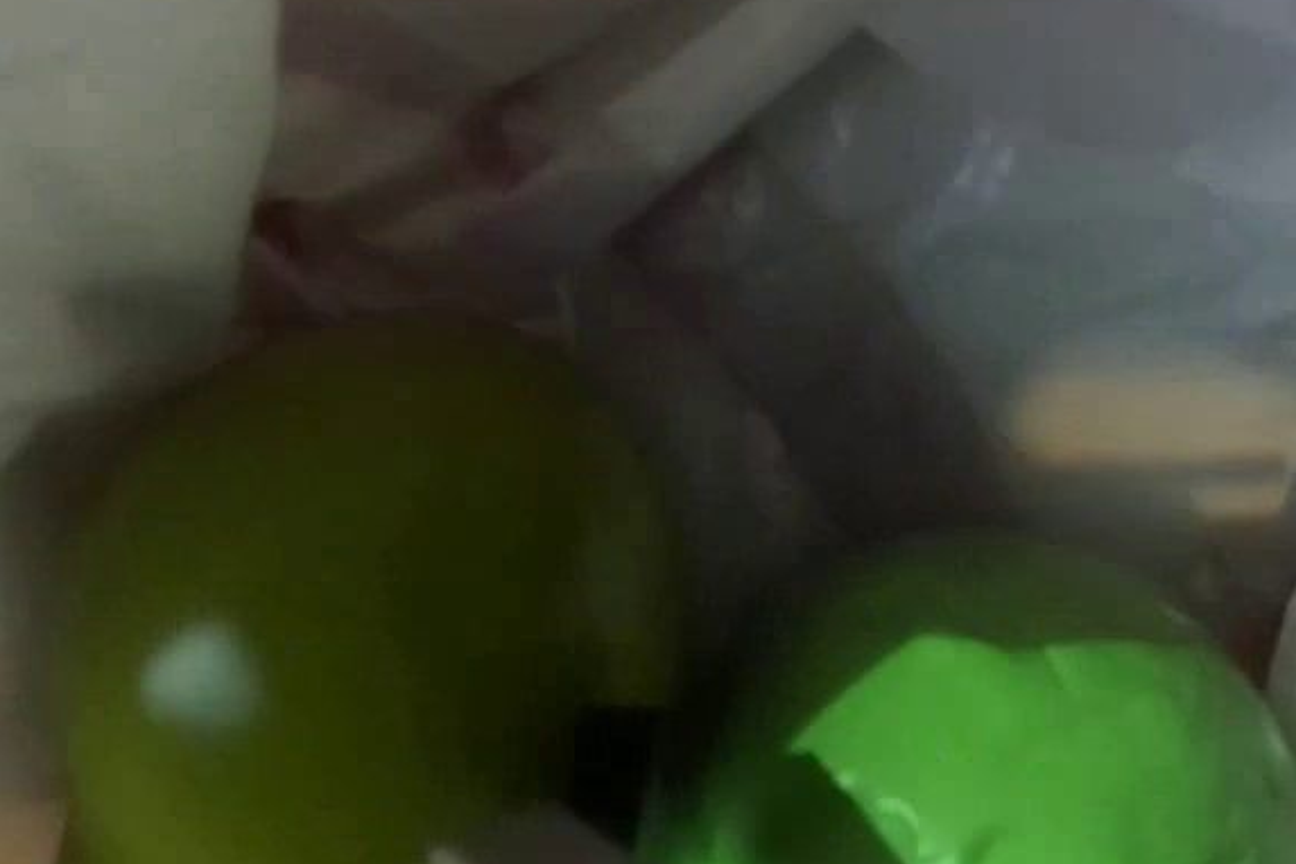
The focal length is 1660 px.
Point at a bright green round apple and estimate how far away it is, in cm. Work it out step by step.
Pixel: (365, 598)
Opposite edges: (55, 647), (674, 641)
Size in pixels = √((674 − 55)² + (647 − 641)²) = 619 px
Actual size ≈ 5.8 cm
Depth = focal length × actual size ÷ size in pixels = 1660 × 5.8 ÷ 619 = 15.6 cm
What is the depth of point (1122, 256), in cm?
17.7
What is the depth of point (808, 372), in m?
0.187
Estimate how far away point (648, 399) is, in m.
0.188
